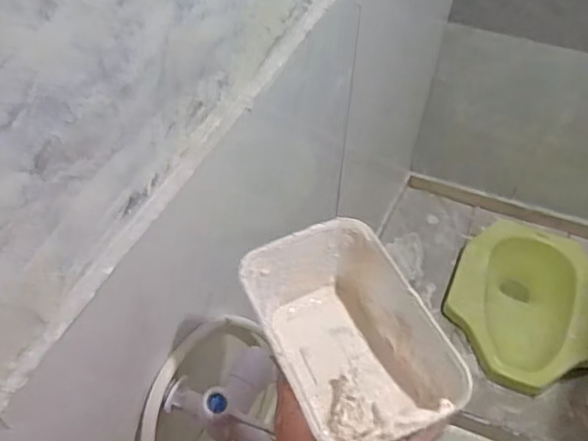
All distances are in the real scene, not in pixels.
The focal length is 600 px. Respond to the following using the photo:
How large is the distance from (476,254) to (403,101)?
452 millimetres

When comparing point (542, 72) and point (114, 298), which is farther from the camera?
point (542, 72)

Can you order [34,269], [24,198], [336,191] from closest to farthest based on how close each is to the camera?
1. [24,198]
2. [34,269]
3. [336,191]

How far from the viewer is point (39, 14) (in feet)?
0.95

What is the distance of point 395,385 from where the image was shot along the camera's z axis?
483mm

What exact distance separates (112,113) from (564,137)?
139.3 cm

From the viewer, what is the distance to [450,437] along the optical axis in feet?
4.48

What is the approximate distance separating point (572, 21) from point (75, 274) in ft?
4.10

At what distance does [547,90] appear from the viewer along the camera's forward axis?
1445 mm

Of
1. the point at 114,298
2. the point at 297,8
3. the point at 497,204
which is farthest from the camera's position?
the point at 497,204

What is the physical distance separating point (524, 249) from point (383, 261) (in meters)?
1.22

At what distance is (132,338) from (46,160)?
23.7 cm

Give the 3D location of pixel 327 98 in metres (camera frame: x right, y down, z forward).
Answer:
(0.044, -0.158, 0.775)

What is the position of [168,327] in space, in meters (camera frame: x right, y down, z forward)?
(-0.124, 0.105, 0.581)

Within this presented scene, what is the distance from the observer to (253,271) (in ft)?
1.61

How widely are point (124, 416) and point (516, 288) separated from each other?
1.28 meters

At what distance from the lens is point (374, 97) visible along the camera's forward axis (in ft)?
4.25

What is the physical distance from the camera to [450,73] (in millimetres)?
1473

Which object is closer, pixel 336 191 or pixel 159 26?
pixel 159 26

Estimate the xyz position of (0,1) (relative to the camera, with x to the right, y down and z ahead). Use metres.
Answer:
(-0.138, -0.102, 0.265)

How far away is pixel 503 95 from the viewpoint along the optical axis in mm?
1490

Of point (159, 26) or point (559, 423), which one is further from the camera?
point (559, 423)

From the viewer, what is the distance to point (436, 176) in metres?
1.73
